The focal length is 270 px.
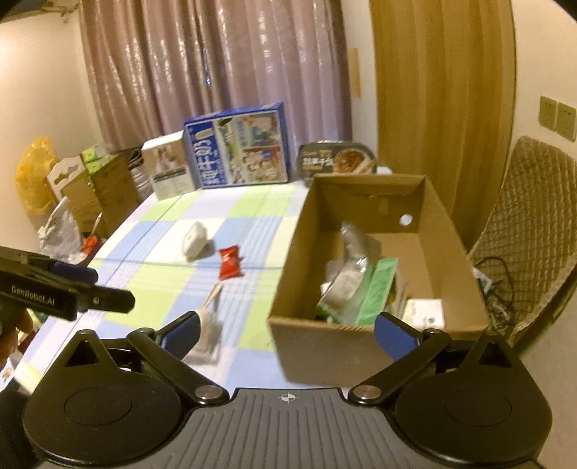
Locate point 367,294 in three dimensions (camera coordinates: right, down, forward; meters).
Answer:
(0.101, 0.057, 0.327)

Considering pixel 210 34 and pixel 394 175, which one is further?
pixel 210 34

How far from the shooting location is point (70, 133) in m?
1.394

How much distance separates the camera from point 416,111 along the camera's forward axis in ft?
2.173

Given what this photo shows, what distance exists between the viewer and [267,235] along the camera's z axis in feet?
1.902

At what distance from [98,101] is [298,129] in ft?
5.129

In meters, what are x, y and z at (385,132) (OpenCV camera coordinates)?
(0.297, -0.353, 0.724)

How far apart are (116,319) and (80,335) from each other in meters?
0.449

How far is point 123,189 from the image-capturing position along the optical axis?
135.9 cm

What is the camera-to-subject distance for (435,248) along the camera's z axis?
0.392 metres

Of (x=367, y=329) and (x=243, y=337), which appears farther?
(x=243, y=337)

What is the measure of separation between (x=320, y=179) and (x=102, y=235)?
1.270 m

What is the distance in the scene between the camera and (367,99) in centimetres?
82.0

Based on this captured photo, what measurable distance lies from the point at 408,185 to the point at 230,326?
1.282 ft

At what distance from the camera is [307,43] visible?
3.878 feet

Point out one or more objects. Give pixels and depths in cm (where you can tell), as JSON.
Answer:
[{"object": "small white lidded container", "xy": [193, 239], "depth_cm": 51.7}, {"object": "green carton", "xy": [379, 288], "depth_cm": 32.3}, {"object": "red snack packet", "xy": [229, 266], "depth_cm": 48.7}, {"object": "open cardboard box", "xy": [307, 252]}]

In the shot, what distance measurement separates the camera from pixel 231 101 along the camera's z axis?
1.437m

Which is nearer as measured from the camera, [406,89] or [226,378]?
[226,378]
